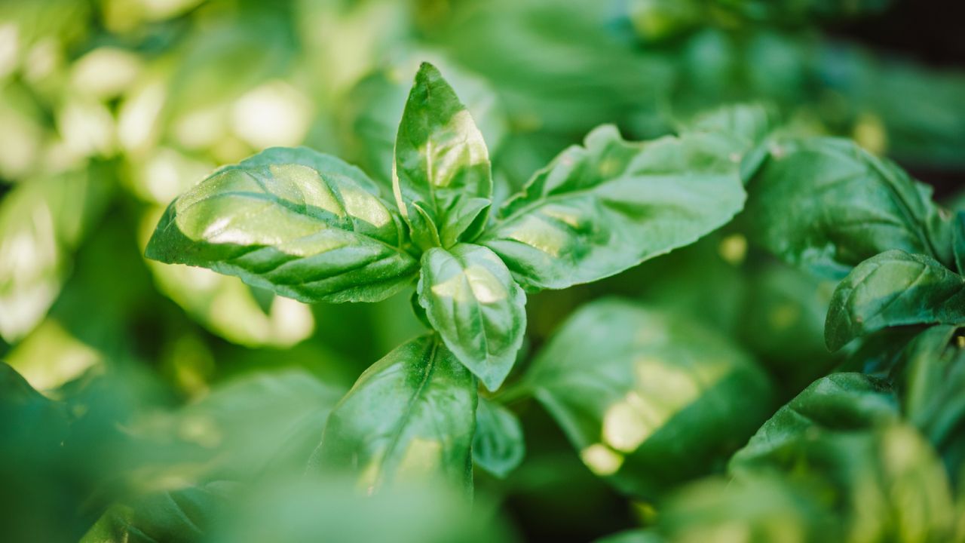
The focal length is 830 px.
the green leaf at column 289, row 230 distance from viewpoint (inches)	6.4
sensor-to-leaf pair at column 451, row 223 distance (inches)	7.3
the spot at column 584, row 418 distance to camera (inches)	8.5
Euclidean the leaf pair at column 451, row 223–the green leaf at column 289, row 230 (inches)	1.5
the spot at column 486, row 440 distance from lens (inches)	7.6
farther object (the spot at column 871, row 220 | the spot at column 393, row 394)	spot at column 871, row 220
